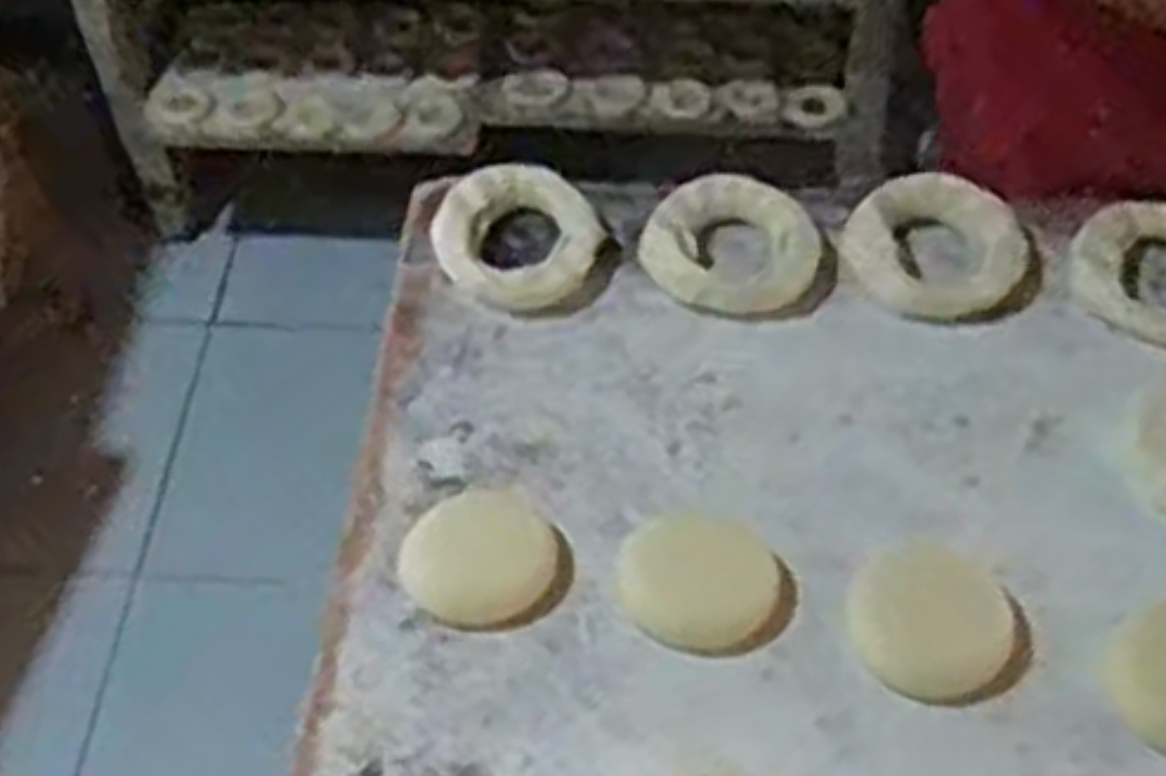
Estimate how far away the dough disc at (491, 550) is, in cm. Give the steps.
Opposite edges: (394, 563), (568, 564)
Actual span ≈ 7.0 cm
Span in the image = √((568 - 394)² + (564 - 563)²) = 174 px
Focal length ≈ 1560 px
Distance from the camera = focal length · actual span / span in the image = 1560 · 7.0 / 174 = 62.8 cm
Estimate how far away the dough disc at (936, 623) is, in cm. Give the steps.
Opposite edges: (846, 622), (1023, 622)
Actual span ≈ 6.8 cm
Span in the image = 1023 - 846 = 177 px
Distance from the camera = focal length · actual span / span in the image = 1560 · 6.8 / 177 = 59.9 cm
